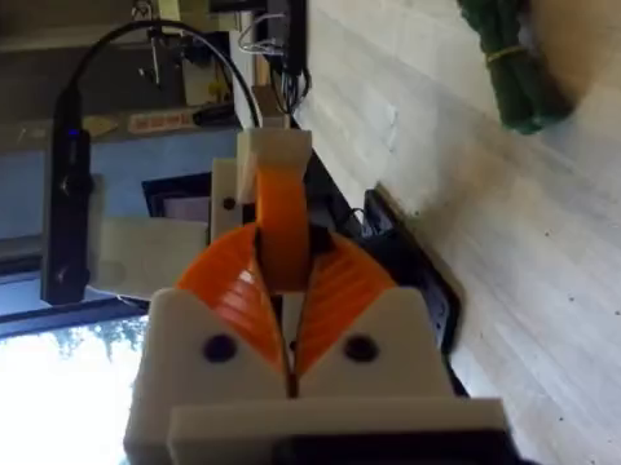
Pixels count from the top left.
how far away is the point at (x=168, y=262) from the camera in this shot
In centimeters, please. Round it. 32 centimeters
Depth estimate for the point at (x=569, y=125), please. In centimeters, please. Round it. 28 centimeters
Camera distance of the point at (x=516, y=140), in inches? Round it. 13 inches
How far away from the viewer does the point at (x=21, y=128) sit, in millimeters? 3599 millimeters
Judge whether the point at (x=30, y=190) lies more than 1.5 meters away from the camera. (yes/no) Yes
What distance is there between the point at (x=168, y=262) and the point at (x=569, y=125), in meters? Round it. 0.26 meters
